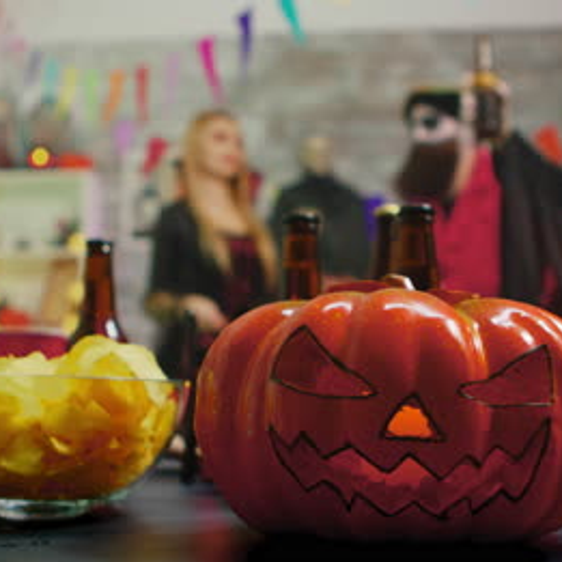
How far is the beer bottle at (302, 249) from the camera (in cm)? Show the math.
Endpoints: (301, 211), (303, 299)
Actual size ~ 6.8 cm
Size in the image = sqrt((303 - 301)**2 + (299 - 211)**2) = 88 px
Focal length ~ 880 px
Depth = focal length * actual size / size in the image = 880 * 6.8 / 88 = 68.0 cm
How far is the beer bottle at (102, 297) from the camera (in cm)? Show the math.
Endpoints: (96, 238), (100, 335)
Actual size ~ 8.9 cm
Size in the image = sqrt((100 - 96)**2 + (335 - 238)**2) = 97 px
Depth = focal length * actual size / size in the image = 880 * 8.9 / 97 = 80.7 cm
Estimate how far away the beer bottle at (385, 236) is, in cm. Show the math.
Endpoints: (388, 202), (374, 279)
Actual size ~ 6.2 cm
Size in the image = sqrt((388 - 374)**2 + (279 - 202)**2) = 78 px
Depth = focal length * actual size / size in the image = 880 * 6.2 / 78 = 69.9 cm
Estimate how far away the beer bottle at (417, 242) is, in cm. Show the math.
Endpoints: (411, 204), (417, 290)
Actual size ~ 5.6 cm
Size in the image = sqrt((417 - 411)**2 + (290 - 204)**2) = 86 px
Depth = focal length * actual size / size in the image = 880 * 5.6 / 86 = 57.3 cm
